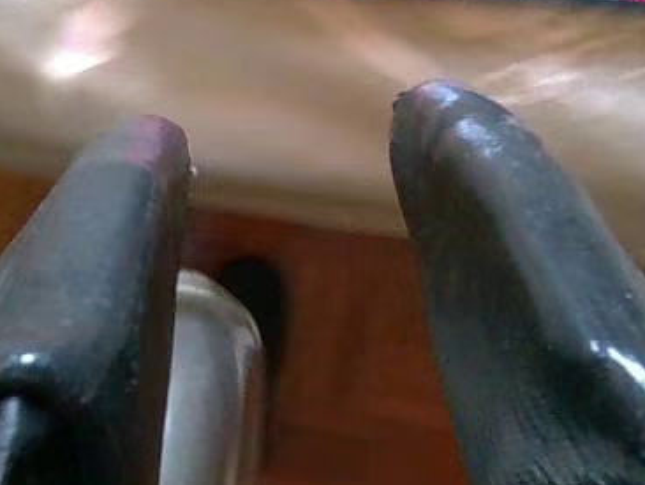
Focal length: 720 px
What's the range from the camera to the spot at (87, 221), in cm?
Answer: 6.4 centimetres
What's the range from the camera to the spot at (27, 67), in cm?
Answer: 27.8 centimetres
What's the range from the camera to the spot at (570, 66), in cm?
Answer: 26.2 centimetres
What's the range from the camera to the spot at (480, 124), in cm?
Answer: 7.8 centimetres
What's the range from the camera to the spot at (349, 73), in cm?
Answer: 26.7 centimetres
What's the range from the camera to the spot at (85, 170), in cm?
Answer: 7.1 centimetres
